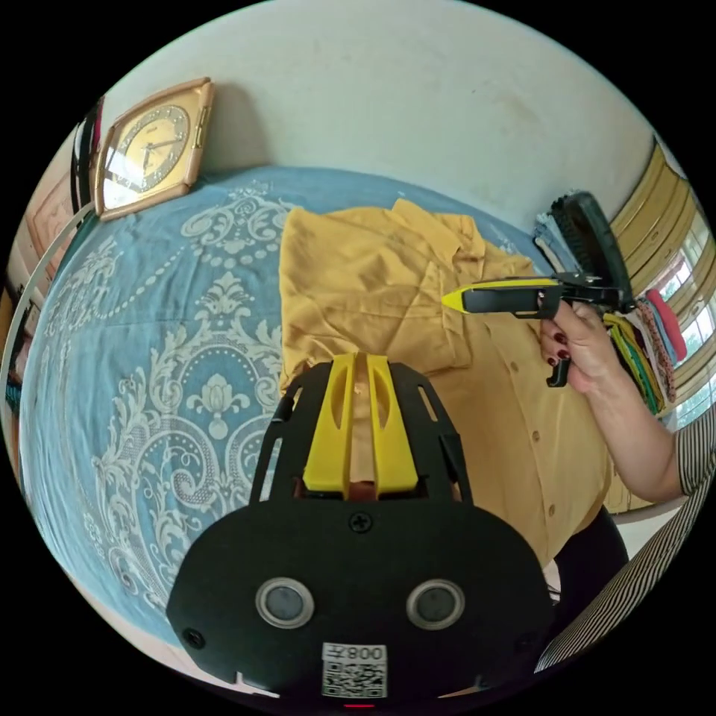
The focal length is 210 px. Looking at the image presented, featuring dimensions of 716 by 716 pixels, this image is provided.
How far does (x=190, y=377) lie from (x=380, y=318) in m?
0.222

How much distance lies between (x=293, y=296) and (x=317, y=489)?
8.23 inches

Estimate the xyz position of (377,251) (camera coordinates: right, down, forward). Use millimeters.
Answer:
(23, -172, 297)

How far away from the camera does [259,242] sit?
274 millimetres

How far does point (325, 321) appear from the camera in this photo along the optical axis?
22.0 centimetres

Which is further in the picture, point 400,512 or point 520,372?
point 520,372

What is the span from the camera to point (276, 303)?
0.234 m

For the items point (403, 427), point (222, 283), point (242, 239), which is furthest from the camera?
point (242, 239)

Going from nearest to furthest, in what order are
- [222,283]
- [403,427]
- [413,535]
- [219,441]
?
1. [413,535]
2. [403,427]
3. [219,441]
4. [222,283]

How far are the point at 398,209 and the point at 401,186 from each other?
0.272 meters

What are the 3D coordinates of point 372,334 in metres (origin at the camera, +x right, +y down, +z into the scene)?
(0.012, -0.032, 0.233)

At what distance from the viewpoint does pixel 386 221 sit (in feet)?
1.136

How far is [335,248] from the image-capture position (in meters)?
0.280

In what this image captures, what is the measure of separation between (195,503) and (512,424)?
1.221 feet

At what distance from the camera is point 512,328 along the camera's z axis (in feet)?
1.036

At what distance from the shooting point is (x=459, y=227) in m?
0.427

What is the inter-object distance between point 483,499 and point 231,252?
1.532ft

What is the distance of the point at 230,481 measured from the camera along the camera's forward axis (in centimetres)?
14.6

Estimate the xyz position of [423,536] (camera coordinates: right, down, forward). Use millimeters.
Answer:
(16, 46, 42)

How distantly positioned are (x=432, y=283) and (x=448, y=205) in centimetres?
47.9

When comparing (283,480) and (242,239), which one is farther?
(242,239)

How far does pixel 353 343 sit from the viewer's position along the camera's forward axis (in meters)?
0.219

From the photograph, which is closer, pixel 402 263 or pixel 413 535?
pixel 413 535
